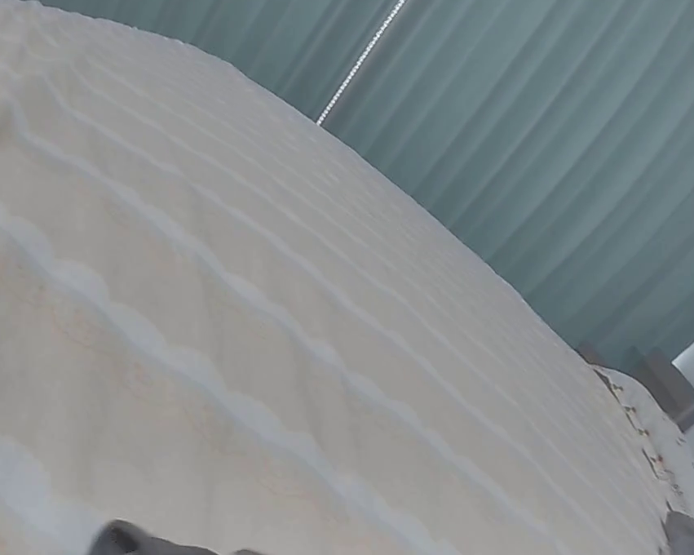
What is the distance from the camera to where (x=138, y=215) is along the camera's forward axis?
0.200m

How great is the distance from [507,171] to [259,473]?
1.578 m

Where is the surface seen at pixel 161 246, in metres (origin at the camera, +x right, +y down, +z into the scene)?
(-0.089, -0.017, 0.194)

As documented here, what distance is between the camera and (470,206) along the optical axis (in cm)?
158.1

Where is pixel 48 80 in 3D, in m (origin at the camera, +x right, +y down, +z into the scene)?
(-0.214, -0.164, 0.261)

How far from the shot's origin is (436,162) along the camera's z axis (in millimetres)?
1542

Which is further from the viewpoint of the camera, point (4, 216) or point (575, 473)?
point (575, 473)

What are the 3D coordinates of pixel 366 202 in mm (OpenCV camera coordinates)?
(31, -113, 665)

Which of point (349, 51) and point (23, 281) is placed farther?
point (349, 51)

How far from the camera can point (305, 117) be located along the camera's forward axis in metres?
1.128

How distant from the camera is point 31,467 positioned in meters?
0.078

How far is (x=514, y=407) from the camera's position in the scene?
15.85 inches

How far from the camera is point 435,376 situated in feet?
1.026

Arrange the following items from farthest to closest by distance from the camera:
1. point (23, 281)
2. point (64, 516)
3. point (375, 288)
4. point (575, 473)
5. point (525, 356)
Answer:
point (525, 356) → point (575, 473) → point (375, 288) → point (23, 281) → point (64, 516)

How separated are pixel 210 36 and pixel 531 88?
1.118 metres

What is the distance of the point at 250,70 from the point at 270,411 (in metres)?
1.565

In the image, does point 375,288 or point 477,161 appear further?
point 477,161

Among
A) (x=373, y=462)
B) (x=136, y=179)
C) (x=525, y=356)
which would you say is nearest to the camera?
(x=373, y=462)

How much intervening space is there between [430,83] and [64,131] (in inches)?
56.44

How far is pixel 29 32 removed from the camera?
334mm

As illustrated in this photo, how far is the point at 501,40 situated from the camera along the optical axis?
1383mm

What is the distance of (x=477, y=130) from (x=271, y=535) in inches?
61.69

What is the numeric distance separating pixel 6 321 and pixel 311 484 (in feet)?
0.402
